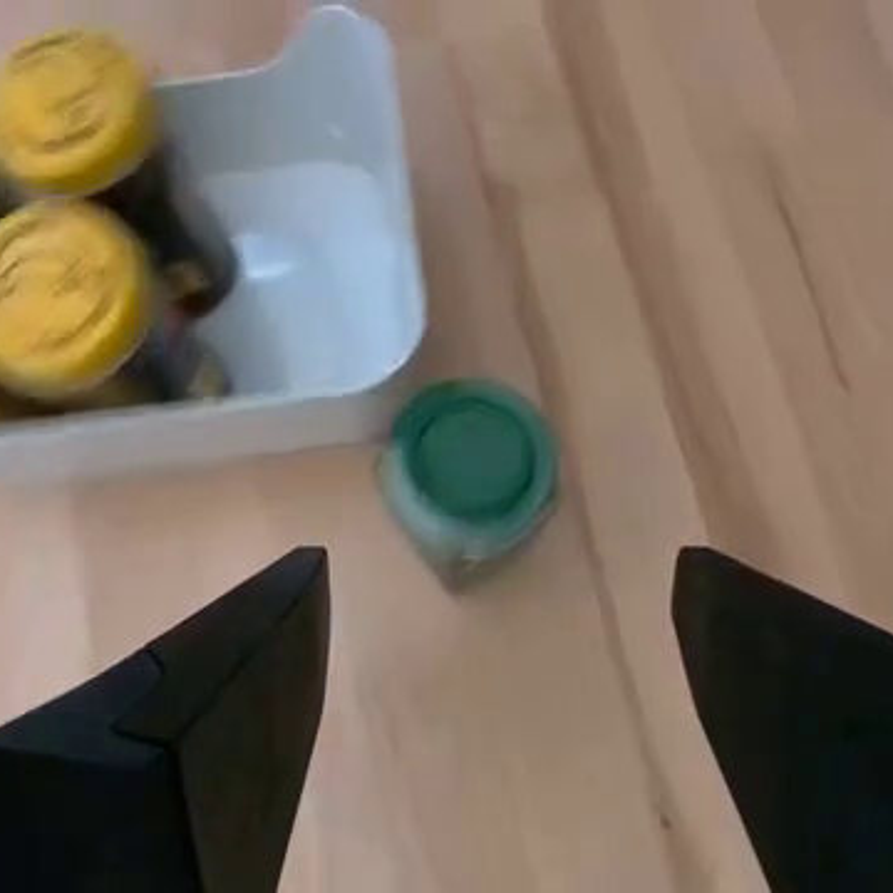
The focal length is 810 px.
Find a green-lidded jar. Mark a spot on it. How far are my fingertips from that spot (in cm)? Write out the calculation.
Where the fingertips would meet: pixel (503, 596), depth ≈ 11.0 cm
Green-lidded jar: pixel (467, 467), depth ≈ 20.1 cm
Forward = object depth - fingertip depth = 20.1 - 11.0 = 9.1 cm
Right of the fingertips ≈ 0.0 cm
Down from the fingertips ≈ -1.6 cm
Total distance = sqrt(forward^2 + right^2 + down^2) = sqrt(9.1^2 + 0.0^2 + (-1.6)^2) = 9.2 cm
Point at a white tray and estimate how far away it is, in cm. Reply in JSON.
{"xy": [286, 127], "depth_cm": 32.0}
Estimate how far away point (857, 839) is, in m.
0.07
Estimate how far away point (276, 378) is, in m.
0.32
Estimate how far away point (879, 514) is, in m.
0.30
